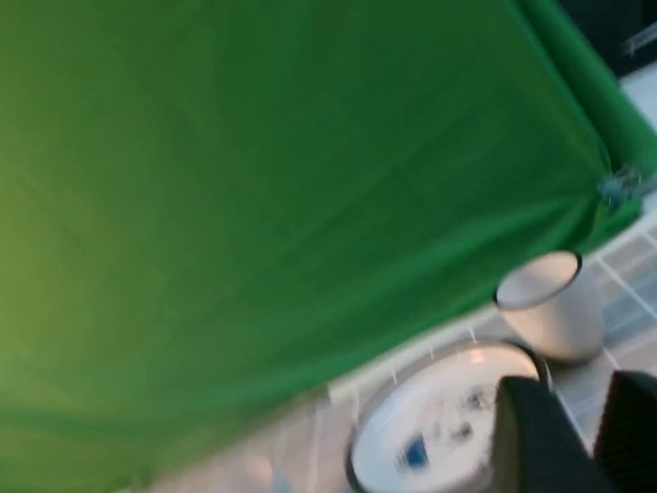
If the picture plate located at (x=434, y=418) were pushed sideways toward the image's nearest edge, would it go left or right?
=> right
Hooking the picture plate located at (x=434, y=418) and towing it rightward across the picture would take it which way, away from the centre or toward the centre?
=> away from the centre
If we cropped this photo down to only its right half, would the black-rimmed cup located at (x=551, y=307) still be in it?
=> yes
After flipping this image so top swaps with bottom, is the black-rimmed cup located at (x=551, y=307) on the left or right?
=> right
